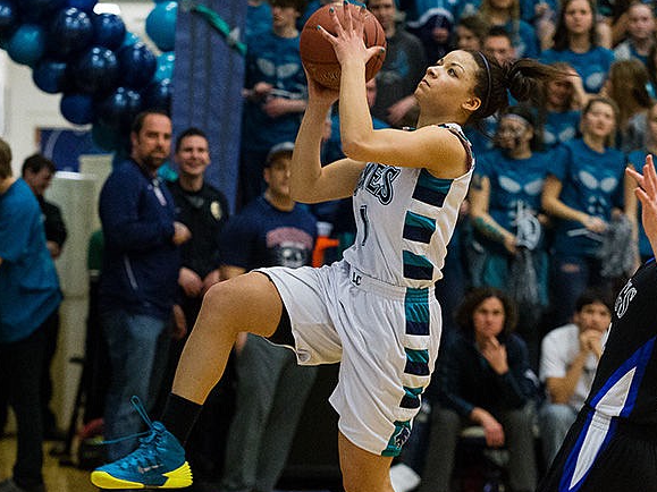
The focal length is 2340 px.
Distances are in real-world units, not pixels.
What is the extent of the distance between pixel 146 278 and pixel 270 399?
1063 mm

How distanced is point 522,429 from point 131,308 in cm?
248

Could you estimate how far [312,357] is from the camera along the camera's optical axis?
8060 millimetres

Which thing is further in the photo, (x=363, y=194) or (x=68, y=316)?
(x=68, y=316)

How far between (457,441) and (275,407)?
1143 millimetres

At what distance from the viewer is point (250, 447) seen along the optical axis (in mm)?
14047

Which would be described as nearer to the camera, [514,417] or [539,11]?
[514,417]

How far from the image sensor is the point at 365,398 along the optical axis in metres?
7.91

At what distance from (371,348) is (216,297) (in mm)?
569

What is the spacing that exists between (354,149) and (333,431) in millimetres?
8234

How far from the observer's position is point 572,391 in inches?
568

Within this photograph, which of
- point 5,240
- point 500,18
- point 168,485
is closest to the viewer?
point 168,485

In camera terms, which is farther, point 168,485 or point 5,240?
point 5,240

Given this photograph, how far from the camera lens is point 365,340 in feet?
25.9

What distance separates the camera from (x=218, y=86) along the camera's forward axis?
15588mm

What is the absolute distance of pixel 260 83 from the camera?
15922mm

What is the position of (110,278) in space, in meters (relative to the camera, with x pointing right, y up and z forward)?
(-1.31, -0.19, 14.12)

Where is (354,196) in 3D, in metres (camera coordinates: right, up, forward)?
(0.09, 0.18, 8.35)

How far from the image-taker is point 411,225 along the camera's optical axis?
311 inches

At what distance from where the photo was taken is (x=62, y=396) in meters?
19.4

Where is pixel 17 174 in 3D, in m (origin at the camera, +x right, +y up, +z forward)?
(-3.62, 0.84, 27.30)

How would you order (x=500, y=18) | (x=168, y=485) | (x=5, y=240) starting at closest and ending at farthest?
1. (x=168, y=485)
2. (x=5, y=240)
3. (x=500, y=18)

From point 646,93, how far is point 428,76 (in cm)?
829
